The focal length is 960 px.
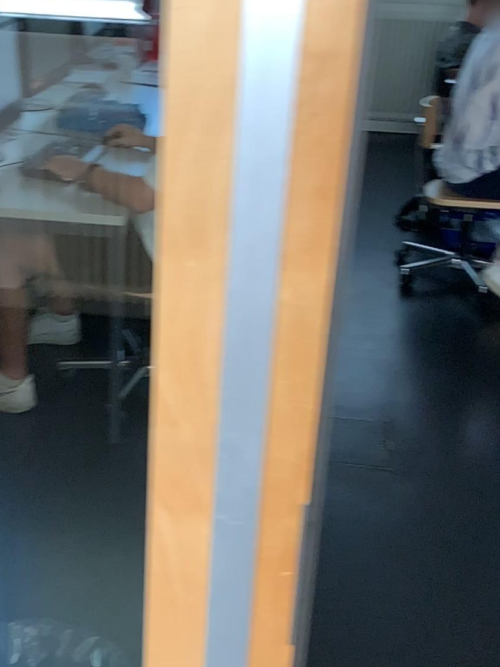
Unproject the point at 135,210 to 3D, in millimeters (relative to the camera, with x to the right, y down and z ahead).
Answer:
(-322, -346, 2660)

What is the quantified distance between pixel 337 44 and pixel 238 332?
8.2 inches

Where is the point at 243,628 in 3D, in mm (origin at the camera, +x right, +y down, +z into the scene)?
(-6, 248, 816)

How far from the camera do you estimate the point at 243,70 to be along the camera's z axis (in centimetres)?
63

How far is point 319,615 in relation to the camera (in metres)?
2.25

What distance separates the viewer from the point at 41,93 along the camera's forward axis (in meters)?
4.00

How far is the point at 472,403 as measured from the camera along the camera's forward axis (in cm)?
330

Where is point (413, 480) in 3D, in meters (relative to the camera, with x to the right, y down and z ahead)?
(0.47, 0.42, 2.83)

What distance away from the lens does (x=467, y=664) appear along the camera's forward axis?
2.17 m

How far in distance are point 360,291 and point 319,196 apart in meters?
3.61

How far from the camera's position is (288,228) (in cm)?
67

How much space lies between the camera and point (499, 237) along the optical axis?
4232 millimetres

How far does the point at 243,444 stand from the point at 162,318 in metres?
0.12

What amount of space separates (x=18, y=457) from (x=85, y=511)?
1.12 feet

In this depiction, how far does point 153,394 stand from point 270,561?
0.18m

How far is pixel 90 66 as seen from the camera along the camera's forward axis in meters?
4.28

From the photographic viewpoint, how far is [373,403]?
10.6ft
